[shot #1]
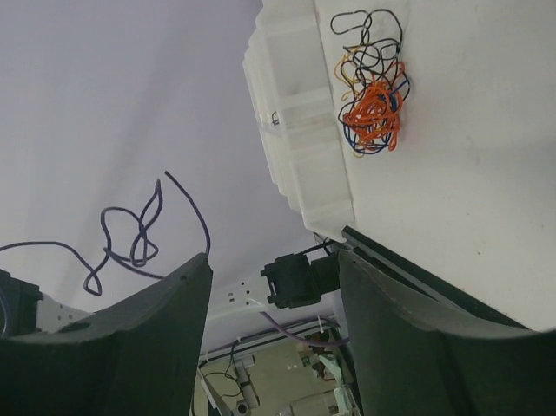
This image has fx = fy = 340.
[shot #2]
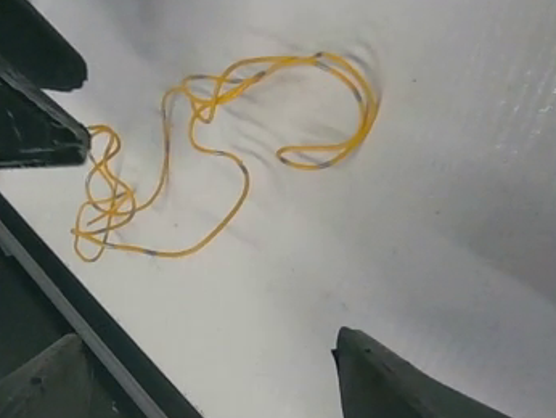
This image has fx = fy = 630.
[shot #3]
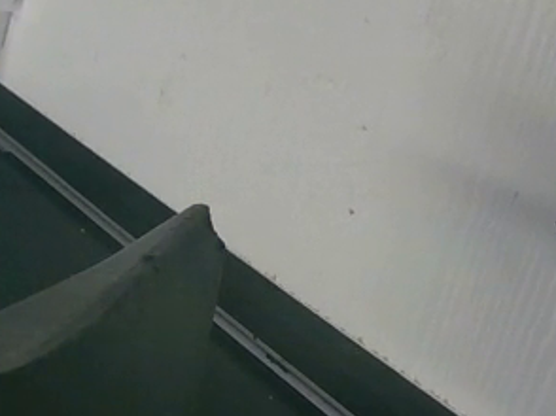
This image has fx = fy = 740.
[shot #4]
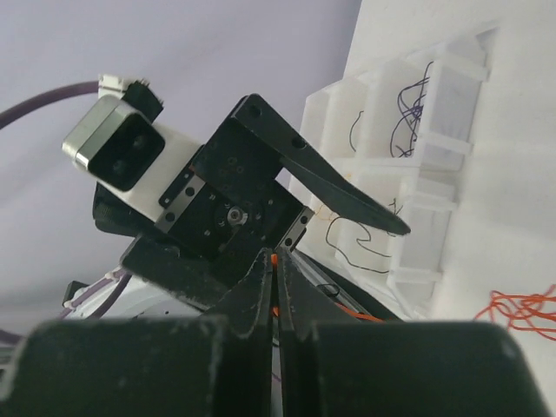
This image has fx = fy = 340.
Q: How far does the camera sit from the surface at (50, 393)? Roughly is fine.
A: 3cm
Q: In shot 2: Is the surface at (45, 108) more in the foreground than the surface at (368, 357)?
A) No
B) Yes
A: A
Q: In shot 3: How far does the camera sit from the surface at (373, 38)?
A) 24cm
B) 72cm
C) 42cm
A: A
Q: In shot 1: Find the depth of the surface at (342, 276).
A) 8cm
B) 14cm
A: B
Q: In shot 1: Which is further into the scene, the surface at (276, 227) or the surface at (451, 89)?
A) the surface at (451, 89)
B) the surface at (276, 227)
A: B
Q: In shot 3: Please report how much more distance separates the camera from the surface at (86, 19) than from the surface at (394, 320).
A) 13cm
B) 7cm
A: A
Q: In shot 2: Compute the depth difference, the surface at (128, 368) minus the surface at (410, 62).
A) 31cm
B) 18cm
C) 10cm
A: C
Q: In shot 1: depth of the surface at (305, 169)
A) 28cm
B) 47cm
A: B
